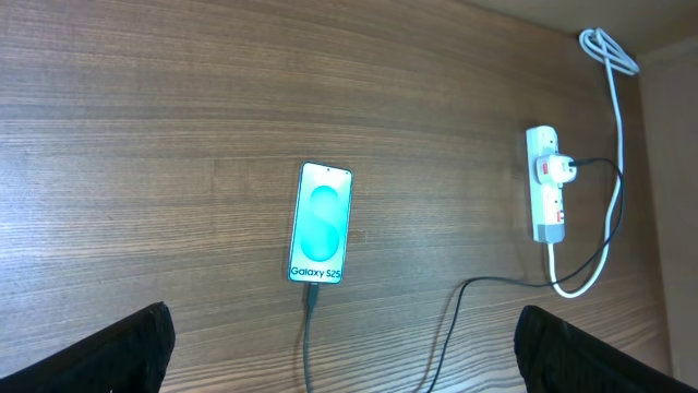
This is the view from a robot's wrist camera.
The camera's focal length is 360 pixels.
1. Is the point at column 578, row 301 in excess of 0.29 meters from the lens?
yes
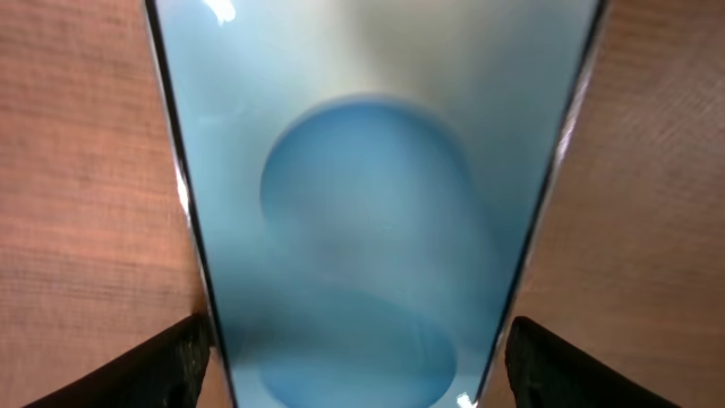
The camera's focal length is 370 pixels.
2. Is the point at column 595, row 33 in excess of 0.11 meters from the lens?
no
